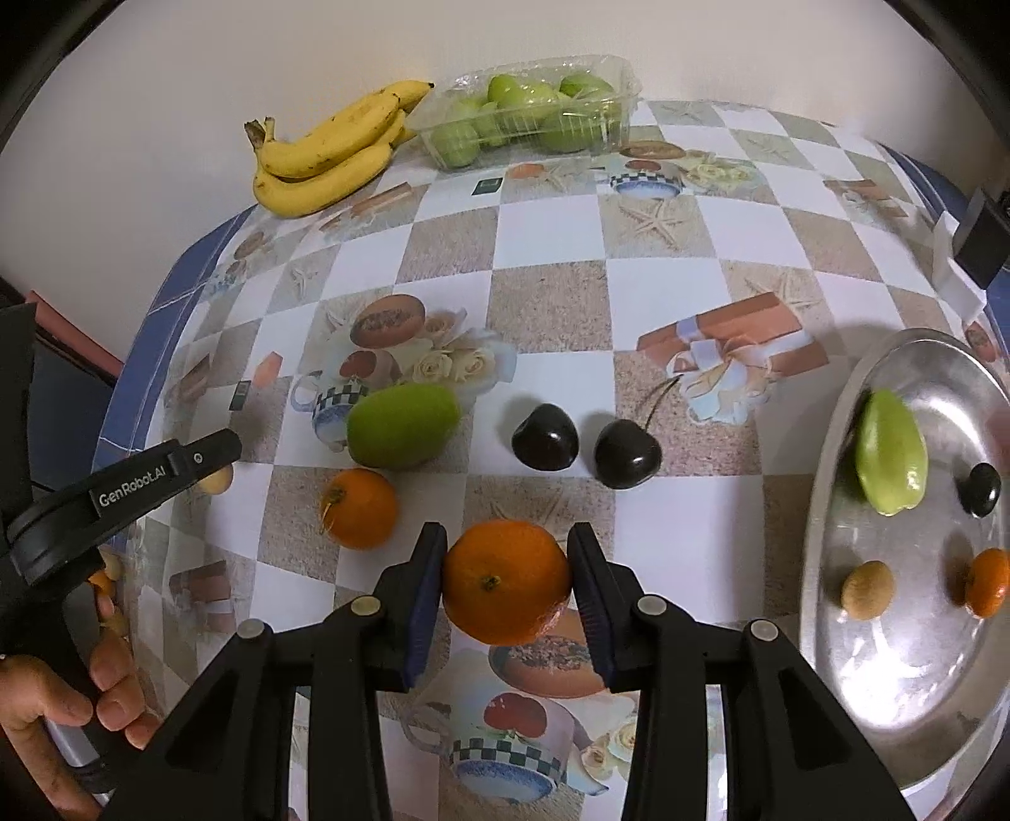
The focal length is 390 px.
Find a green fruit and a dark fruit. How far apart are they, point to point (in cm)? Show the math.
Green fruit: pixel (401, 425), depth ≈ 15.9 cm
Dark fruit: pixel (545, 443), depth ≈ 15.0 cm
Difference in the image plane ≈ 5.9 cm
Depth difference = 15.9 − 15.0 = 0.9 cm
Distance = √(difference in the image plane² + depth difference²) = √(5.9² + 0.9²) = 6.0 cm
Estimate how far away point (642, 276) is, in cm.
18.6
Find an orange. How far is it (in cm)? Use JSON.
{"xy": [506, 577], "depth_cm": 9.8}
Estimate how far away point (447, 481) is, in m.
0.177
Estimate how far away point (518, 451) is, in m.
0.156
